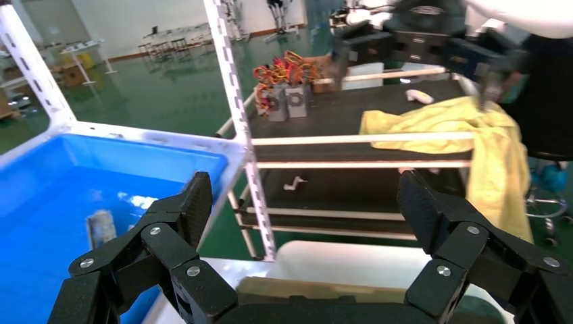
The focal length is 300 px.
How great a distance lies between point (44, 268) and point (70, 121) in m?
0.449

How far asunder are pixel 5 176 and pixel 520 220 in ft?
4.827

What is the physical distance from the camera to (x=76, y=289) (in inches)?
3.18

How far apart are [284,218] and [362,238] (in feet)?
1.293

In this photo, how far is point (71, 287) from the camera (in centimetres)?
8.1

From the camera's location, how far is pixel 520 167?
100.1 centimetres

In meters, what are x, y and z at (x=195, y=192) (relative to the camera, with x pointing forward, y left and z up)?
(0.134, 0.042, -0.012)

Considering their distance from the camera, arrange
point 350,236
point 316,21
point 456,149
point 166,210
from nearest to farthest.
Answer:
point 166,210 < point 456,149 < point 350,236 < point 316,21

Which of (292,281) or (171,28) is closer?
(292,281)

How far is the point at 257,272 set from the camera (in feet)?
2.655

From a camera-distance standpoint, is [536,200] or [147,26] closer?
[536,200]

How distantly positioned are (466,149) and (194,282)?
1126mm

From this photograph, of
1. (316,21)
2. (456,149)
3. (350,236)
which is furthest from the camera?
(316,21)

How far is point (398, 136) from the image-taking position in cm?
106.7

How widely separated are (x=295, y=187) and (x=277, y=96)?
0.508 m

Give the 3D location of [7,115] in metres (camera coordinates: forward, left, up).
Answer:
(3.659, 3.504, 0.635)

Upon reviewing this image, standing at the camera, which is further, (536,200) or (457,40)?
(536,200)

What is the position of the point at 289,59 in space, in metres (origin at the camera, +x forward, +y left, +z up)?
(1.516, -0.012, 0.551)

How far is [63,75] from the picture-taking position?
188.97 inches

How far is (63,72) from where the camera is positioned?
482.2cm

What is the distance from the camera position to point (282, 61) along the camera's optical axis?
4.900 ft

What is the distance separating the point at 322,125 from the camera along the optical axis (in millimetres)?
1341

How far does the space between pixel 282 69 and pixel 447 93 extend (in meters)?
0.805
